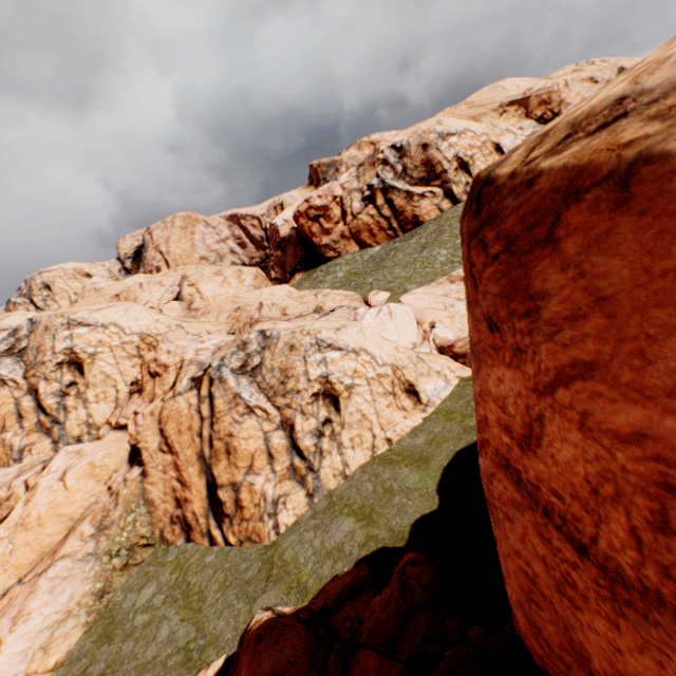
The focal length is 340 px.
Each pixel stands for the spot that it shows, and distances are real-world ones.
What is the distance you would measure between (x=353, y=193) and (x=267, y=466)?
4790 centimetres

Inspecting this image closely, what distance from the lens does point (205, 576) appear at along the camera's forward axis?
13.3 m

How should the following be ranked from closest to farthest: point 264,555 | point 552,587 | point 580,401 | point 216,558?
point 580,401 < point 552,587 < point 264,555 < point 216,558

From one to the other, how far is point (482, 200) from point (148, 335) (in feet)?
116

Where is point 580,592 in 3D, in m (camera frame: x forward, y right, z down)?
(1.97, 1.41, 1.48)

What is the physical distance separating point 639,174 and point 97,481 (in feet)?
79.0

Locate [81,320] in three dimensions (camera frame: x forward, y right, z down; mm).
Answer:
(30594, -23184, -1577)

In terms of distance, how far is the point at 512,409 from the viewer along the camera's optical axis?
7.41 feet

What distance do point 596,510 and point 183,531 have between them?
1844 centimetres

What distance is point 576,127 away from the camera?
173cm

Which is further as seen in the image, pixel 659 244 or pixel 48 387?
pixel 48 387

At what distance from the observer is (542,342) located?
69.6 inches

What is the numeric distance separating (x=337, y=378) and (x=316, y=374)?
1.01 m

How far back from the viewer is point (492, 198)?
6.91 feet

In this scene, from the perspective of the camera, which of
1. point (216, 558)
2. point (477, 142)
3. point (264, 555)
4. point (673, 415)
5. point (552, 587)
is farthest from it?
point (477, 142)

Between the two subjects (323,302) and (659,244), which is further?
(323,302)

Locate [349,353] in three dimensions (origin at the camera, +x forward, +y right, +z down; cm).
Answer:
(1659, 54, 75)

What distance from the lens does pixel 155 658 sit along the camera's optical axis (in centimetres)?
1089

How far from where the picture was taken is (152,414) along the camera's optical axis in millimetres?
17594

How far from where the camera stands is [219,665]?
9672 mm

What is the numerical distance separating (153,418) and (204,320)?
76.5 feet

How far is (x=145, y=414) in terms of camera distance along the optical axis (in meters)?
17.9
